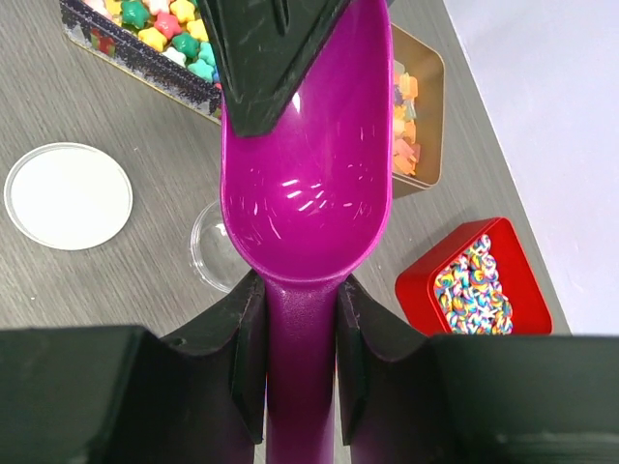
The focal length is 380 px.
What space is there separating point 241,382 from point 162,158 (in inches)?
11.94

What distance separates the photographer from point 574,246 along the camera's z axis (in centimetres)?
58.5

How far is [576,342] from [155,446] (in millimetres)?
47

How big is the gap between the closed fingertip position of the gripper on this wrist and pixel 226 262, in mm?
222

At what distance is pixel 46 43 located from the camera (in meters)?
0.306

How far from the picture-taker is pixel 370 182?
5.08 inches

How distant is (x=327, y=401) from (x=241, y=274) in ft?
0.810

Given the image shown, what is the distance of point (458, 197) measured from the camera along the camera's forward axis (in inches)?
21.34

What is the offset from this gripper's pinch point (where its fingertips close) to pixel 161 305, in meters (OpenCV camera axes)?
(-0.126, 0.046, 0.174)

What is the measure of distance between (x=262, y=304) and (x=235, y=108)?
2.46 inches

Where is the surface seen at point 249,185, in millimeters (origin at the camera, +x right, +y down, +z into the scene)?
(-22, -17, 135)

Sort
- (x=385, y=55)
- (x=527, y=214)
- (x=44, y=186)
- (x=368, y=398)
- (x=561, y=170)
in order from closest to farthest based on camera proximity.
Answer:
1. (x=368, y=398)
2. (x=385, y=55)
3. (x=44, y=186)
4. (x=561, y=170)
5. (x=527, y=214)

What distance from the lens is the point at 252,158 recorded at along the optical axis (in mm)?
137

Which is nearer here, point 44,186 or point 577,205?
point 44,186

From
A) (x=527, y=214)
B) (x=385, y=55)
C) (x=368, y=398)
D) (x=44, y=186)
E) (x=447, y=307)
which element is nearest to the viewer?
(x=368, y=398)

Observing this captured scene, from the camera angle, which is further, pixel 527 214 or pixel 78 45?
pixel 527 214

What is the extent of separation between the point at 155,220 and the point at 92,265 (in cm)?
6.1

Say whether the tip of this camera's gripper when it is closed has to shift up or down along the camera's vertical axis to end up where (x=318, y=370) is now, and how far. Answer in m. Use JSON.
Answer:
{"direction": "down", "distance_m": 0.028}

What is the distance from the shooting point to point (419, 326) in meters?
0.450

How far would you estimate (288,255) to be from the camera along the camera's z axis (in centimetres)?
12.7

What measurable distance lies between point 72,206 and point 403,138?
371mm

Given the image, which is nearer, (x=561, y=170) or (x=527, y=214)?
(x=561, y=170)

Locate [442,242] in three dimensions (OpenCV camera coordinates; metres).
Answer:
(0.175, 0.014, 0.502)

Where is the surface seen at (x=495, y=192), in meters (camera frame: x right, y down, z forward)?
(0.288, -0.061, 0.588)

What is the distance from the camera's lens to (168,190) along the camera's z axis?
340mm

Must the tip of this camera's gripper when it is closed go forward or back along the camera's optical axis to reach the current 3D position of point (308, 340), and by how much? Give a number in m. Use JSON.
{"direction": "back", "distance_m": 0.028}

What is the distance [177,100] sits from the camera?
0.352 m
